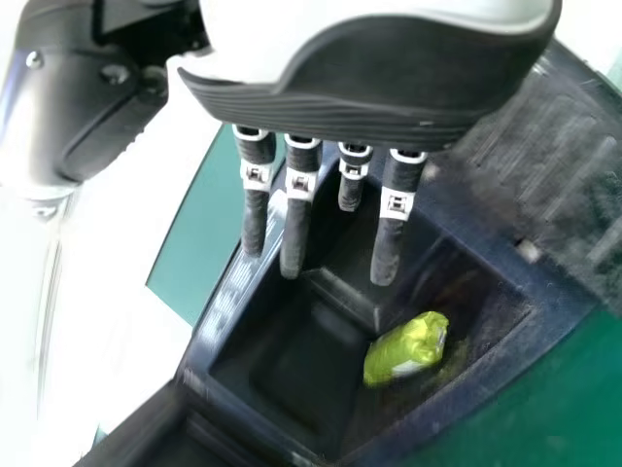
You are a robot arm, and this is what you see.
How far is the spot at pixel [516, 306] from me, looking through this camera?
9.5 inches
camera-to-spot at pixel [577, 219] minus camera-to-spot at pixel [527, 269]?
-1.8 inches
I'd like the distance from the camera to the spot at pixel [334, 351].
20.2 inches
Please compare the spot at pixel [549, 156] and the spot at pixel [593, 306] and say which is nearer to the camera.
the spot at pixel [549, 156]
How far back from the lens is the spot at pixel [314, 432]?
14.9 inches
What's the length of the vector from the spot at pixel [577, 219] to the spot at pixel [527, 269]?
2.3 inches
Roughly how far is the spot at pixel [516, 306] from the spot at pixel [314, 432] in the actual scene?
11.2 inches
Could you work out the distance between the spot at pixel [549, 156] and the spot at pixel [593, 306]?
5.2 inches
